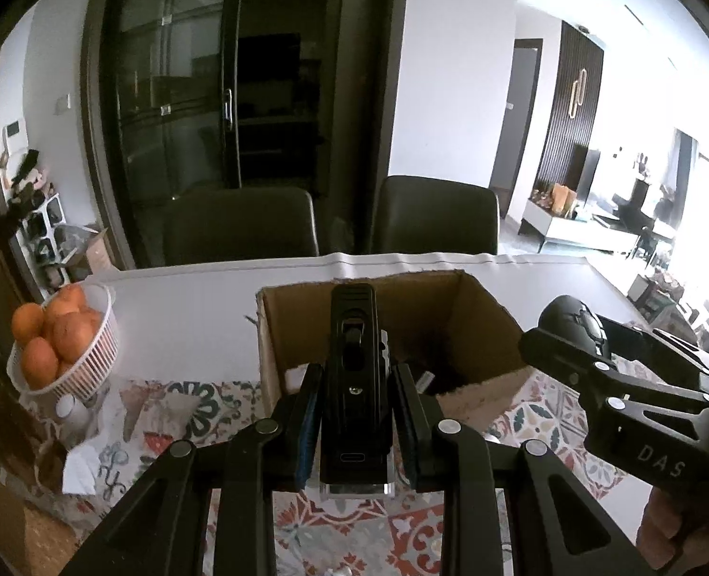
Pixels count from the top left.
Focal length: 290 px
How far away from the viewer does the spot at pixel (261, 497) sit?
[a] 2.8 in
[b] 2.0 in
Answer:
b
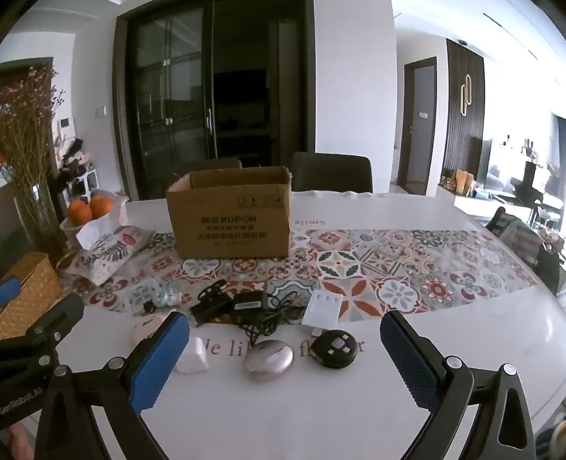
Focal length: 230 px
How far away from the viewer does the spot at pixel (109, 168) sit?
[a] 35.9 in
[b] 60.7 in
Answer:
b
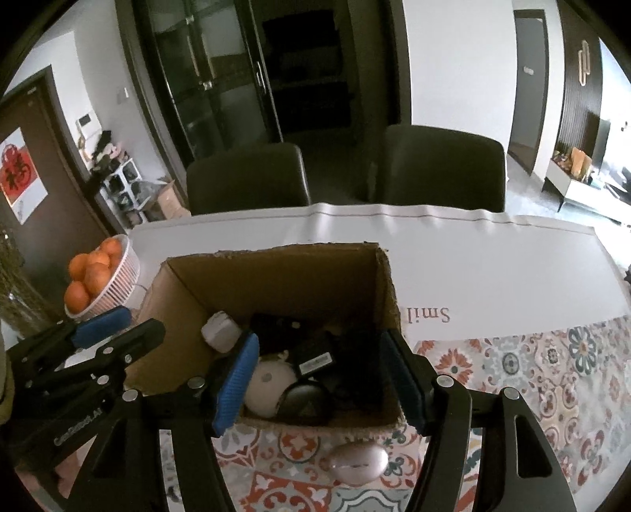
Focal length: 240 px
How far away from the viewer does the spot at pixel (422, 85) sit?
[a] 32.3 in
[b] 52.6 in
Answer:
a
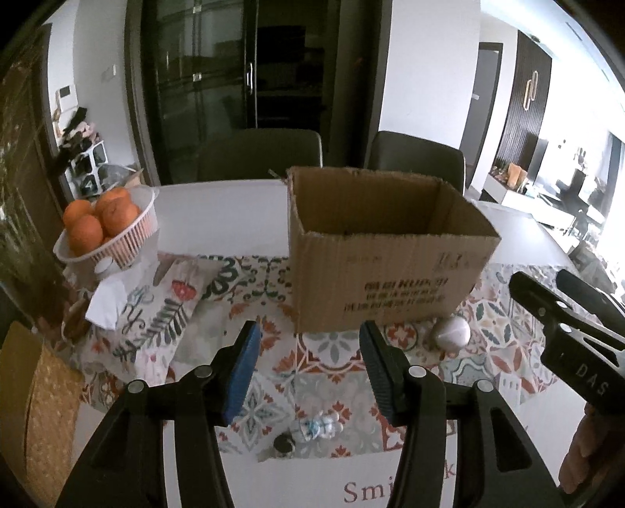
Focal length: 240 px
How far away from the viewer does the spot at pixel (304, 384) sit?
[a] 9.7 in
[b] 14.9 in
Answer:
a
